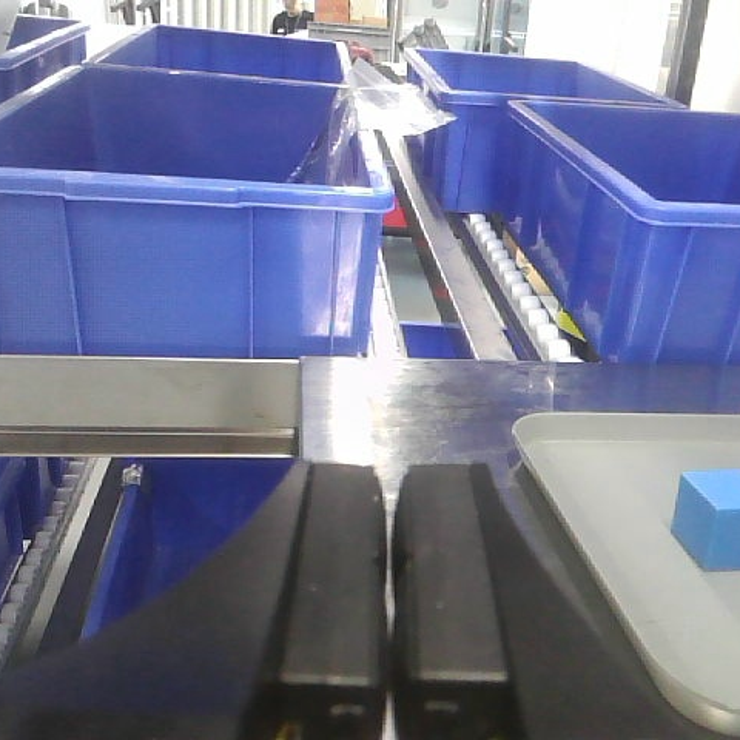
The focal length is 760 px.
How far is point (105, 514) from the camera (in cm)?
122.5
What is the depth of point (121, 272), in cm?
58.2
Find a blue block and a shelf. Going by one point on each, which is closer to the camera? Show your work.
Blue block: at (726, 520), depth ≈ 35.8 cm
Shelf: at (96, 404), depth ≈ 62.4 cm
Compare the depths: 35.8 < 62.4
Closer: blue block
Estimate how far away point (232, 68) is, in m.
1.34
